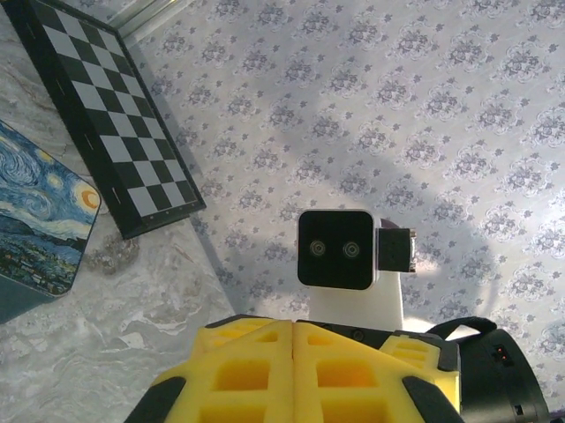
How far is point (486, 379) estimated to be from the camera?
0.201 meters

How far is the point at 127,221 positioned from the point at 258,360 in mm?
443

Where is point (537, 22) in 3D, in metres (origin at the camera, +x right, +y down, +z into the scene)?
(0.395, -0.299, 0.541)

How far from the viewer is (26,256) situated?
264 millimetres

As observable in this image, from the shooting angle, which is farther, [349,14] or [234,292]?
[234,292]

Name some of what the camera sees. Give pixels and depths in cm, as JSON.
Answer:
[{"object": "chessboard", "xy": [106, 132], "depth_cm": 46.7}, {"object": "blue painted box", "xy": [40, 220], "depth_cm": 28.7}]

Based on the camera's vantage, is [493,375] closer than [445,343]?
No

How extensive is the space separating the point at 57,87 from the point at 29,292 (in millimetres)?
314

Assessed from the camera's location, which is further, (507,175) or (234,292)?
(234,292)

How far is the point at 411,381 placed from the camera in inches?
2.41

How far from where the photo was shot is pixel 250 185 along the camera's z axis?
0.691 metres

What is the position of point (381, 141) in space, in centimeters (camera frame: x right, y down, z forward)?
(17.1, -12.7, 62.2)

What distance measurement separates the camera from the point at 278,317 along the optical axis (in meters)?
0.710

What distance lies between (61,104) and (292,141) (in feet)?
1.220

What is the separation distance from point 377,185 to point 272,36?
0.339 meters

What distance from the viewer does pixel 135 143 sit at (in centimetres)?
51.8

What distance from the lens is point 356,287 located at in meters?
0.180

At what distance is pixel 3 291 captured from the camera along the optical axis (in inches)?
10.12
